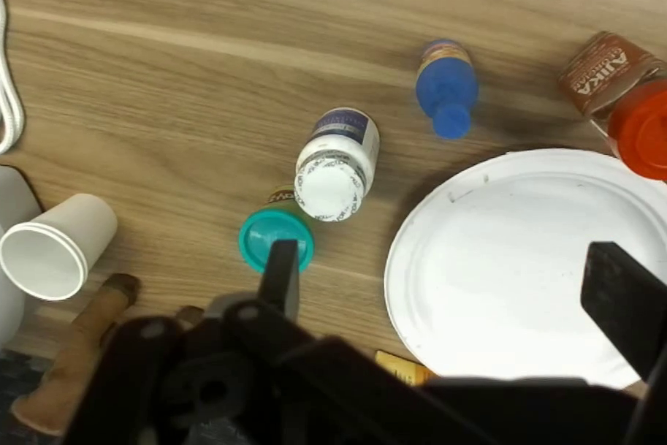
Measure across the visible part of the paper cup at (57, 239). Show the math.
Actual size ≈ 5.8 cm
Opposite edges: (44, 213), (81, 287)
Size in pixels = √((81 - 44)² + (287 - 213)²) = 83 px
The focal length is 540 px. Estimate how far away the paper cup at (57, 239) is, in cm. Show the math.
Depth = focal length · actual size / size in pixels = 540 · 5.8 / 83 = 37.7 cm
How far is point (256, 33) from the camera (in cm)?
34.8
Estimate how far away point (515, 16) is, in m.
0.322
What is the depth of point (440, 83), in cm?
26.9
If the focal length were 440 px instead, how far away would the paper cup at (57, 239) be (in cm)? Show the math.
Depth = focal length · actual size / size in pixels = 440 · 5.8 / 83 = 30.7 cm
